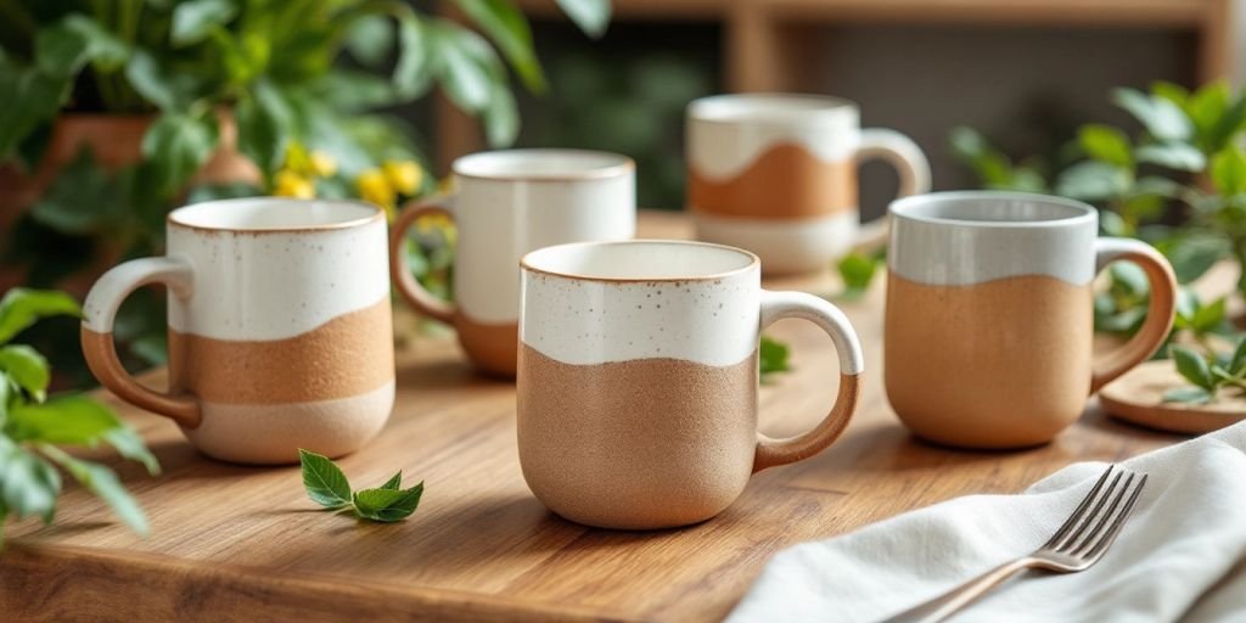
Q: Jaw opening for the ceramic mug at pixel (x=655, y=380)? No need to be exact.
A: 0.12 m
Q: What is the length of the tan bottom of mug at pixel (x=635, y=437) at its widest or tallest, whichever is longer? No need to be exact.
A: 0.08 m
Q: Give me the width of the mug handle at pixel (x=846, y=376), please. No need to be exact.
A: 0.04 m
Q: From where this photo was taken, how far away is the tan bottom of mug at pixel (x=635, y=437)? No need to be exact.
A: 0.84 m
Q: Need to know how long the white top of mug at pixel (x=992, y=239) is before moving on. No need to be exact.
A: 0.08 m
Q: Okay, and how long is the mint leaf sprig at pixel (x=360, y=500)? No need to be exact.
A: 0.04 m
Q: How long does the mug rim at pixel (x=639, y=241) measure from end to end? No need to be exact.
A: 0.09 m
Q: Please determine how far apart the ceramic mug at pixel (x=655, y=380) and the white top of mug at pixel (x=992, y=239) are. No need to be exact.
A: 0.17 m
